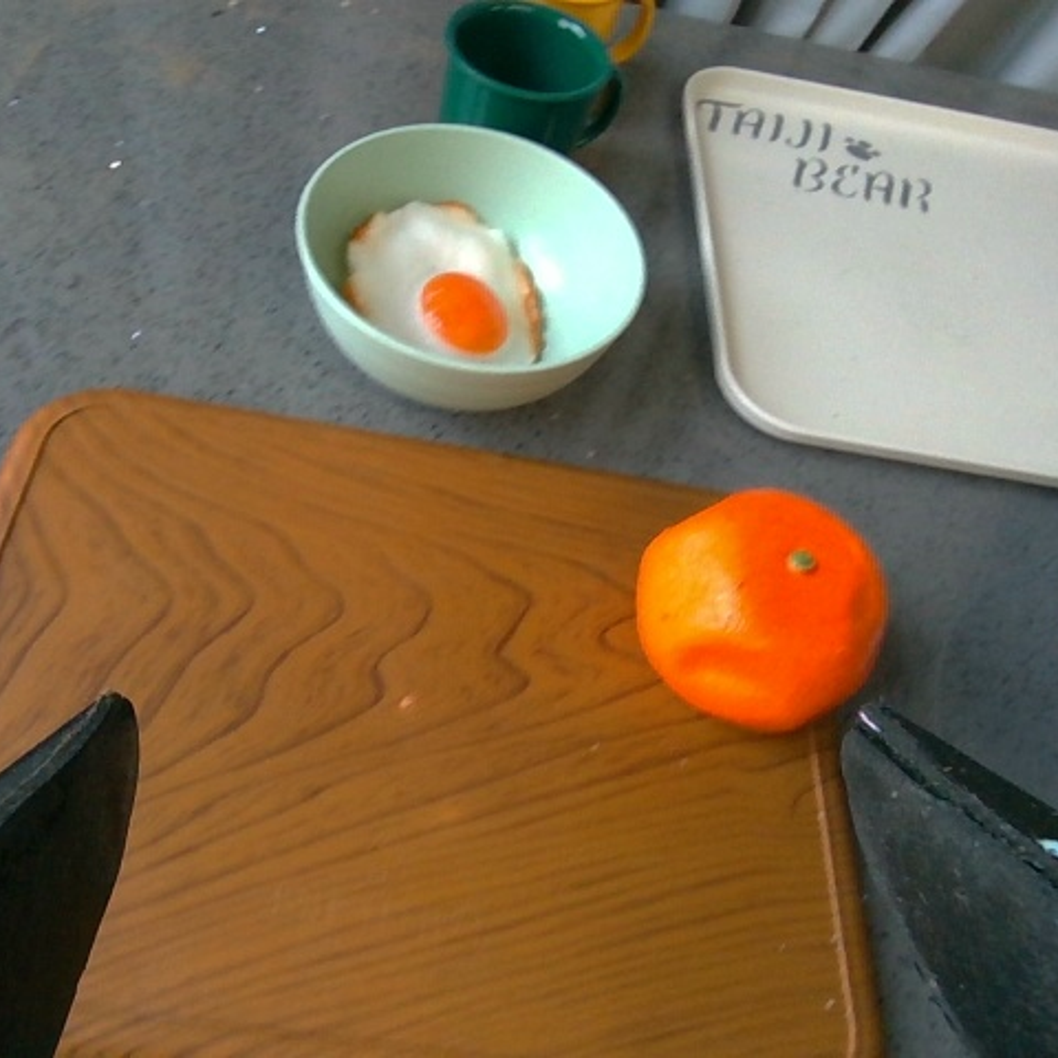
I need the image direction: is the wooden board at <437, 827> up or down from the orange at <761, 594> in this shot?
down

left or right: which way does the orange at <761, 594> go to reach the wooden board at <437, 827>?
left

In the robot's view, is the orange at <761, 594> narrower than 0.03 m?
No

